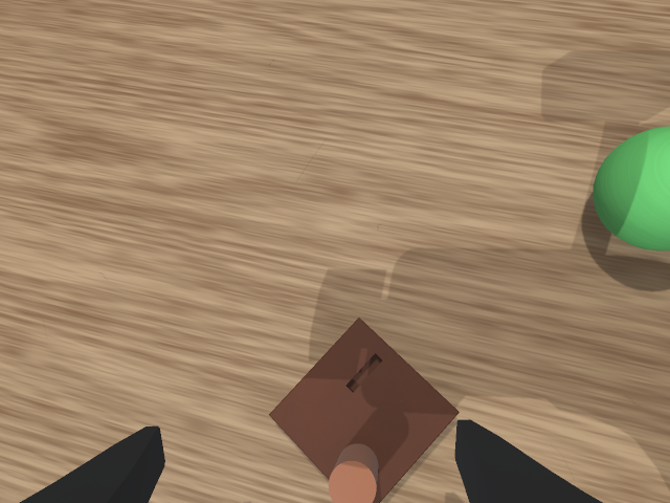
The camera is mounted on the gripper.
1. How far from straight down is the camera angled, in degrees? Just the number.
14
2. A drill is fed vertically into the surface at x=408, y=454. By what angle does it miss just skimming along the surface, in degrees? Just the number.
90
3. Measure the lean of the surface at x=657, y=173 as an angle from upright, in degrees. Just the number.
54
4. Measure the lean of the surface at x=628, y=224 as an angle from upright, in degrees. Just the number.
12
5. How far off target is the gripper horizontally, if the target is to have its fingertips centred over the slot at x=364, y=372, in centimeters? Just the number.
2
